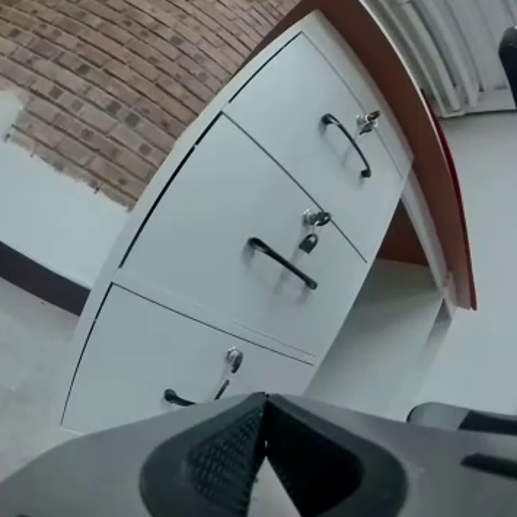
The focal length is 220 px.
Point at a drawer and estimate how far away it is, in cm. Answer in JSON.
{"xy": [229, 194], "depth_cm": 20.1}
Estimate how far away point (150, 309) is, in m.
0.19
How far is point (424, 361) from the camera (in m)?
0.84
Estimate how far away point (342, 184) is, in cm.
27.3
